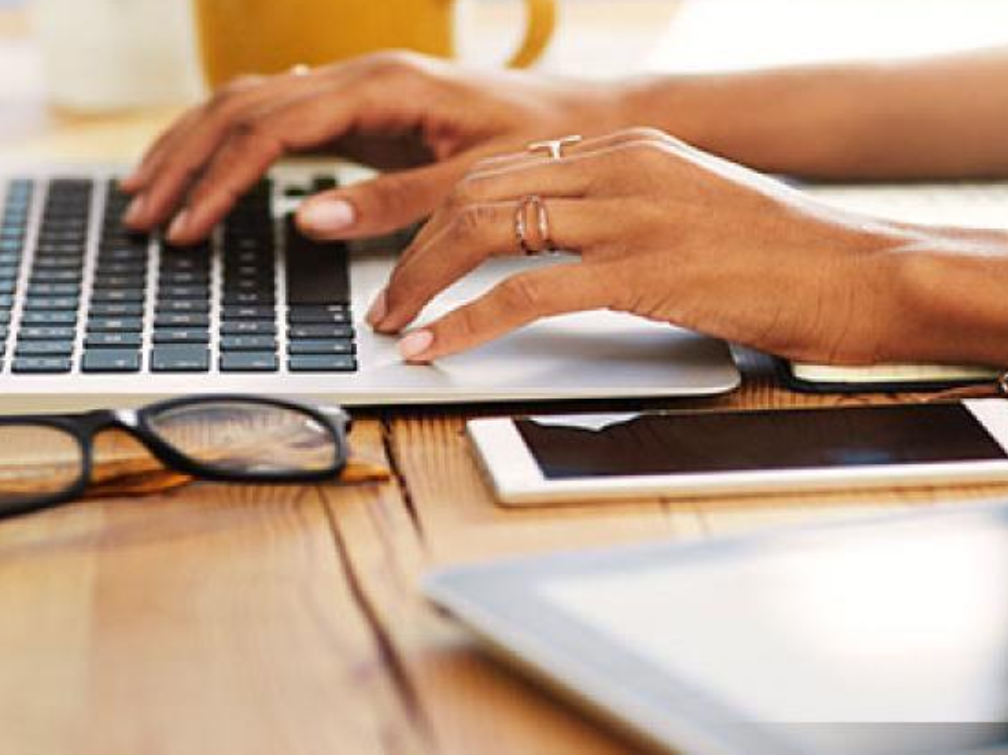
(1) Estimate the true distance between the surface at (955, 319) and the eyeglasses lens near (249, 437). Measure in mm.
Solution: 191 mm
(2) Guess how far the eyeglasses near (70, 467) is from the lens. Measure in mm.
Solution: 954 mm
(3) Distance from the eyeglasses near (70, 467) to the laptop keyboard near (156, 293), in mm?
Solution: 156 mm
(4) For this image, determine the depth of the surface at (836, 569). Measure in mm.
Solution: 876 mm
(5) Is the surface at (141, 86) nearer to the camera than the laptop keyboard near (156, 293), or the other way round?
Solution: the laptop keyboard near (156, 293)
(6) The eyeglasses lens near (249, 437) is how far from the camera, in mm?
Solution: 972 mm
